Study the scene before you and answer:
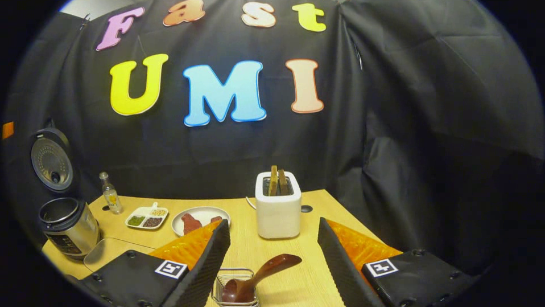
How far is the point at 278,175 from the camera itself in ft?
1.682

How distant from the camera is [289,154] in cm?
86.3

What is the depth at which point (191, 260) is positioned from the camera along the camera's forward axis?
7.7 centimetres

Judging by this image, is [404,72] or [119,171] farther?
[119,171]

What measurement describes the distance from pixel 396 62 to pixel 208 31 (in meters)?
0.929

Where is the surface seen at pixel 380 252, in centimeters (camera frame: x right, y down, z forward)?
(6.4, 6.7, 7.9)

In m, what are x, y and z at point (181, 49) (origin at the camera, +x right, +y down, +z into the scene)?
(-0.445, -0.565, 0.661)

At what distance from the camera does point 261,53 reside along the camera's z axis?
764mm

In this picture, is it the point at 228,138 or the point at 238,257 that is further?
the point at 228,138

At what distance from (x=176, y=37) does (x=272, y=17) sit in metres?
0.539

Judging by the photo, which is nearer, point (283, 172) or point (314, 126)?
point (283, 172)

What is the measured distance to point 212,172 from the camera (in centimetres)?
79.3

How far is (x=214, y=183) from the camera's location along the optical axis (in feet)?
2.638

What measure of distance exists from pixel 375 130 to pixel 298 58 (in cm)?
57.3

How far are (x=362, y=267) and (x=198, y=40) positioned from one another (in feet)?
3.302

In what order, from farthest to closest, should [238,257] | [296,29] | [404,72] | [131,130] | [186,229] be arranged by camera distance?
[296,29] > [131,130] > [404,72] > [186,229] > [238,257]

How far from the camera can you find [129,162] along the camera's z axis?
68.1cm

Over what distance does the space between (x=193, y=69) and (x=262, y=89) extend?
342 millimetres

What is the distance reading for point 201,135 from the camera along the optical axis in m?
0.755

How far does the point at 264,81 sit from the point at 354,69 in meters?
0.505

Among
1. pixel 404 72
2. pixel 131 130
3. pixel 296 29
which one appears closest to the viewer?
pixel 404 72

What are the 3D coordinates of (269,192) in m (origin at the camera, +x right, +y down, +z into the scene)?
(-0.007, 0.116, 0.468)

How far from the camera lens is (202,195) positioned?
80.1 cm
